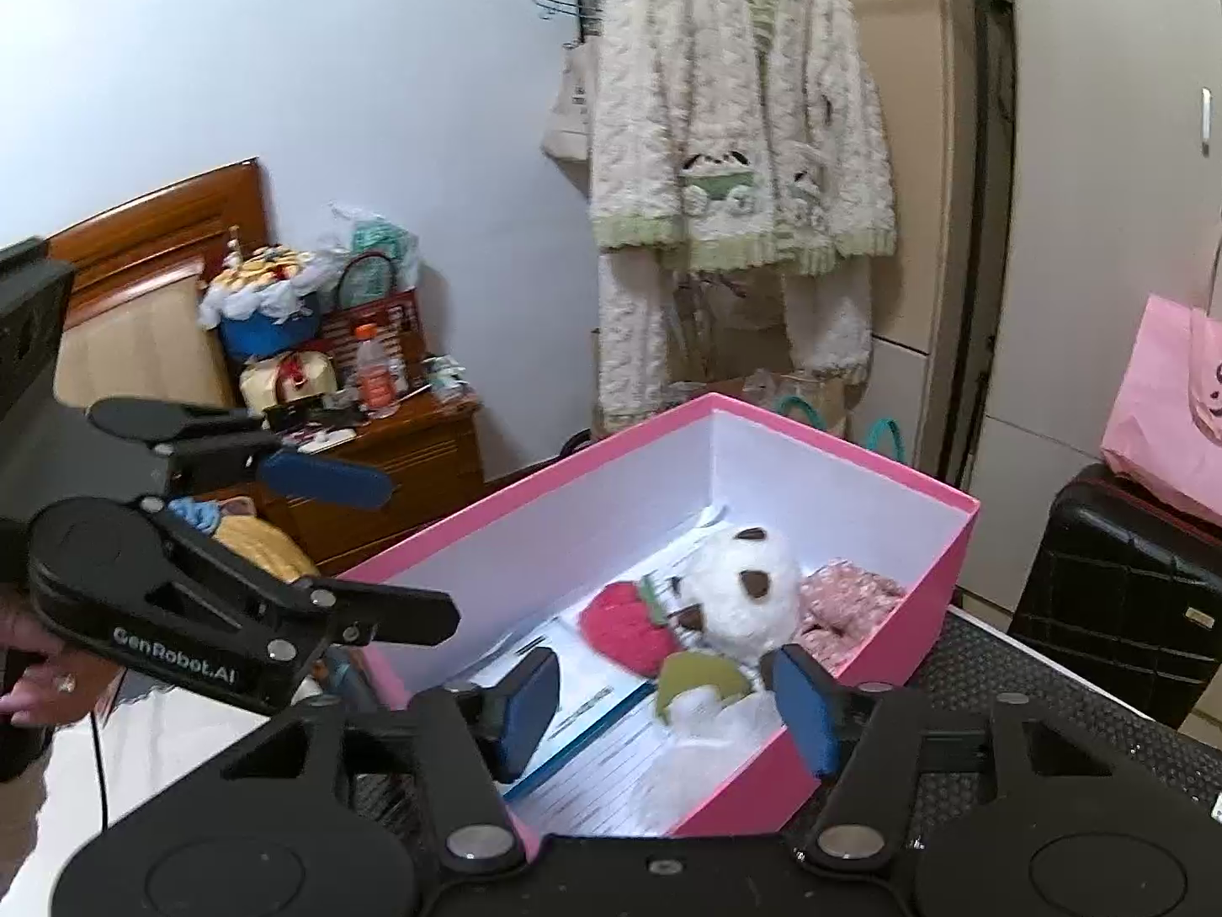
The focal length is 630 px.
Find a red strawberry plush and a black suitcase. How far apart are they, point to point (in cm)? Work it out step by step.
Red strawberry plush: at (624, 627), depth ≈ 35.3 cm
Black suitcase: at (1129, 577), depth ≈ 68.4 cm
Difference in the image plane ≈ 65.7 cm
Depth difference = 68.4 − 35.3 = 33.1 cm
Total distance = √(difference in the image plane² + depth difference²) = √(65.7² + 33.1²) = 73.6 cm
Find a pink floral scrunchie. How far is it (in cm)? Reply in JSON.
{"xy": [851, 602], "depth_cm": 30.1}
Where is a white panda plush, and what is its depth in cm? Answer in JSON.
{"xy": [741, 589], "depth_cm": 34.4}
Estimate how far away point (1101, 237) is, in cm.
69.7
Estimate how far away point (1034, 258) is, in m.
0.797
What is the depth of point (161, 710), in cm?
58.1
